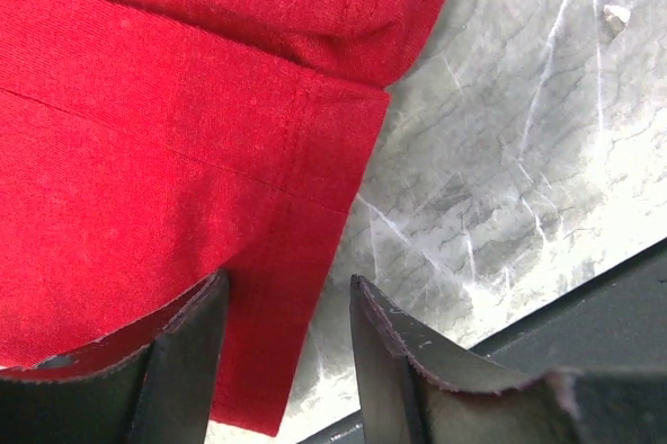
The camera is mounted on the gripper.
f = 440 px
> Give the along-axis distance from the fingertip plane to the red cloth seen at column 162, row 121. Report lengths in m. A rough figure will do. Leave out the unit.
0.03
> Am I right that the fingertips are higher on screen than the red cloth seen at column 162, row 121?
no
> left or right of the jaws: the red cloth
left
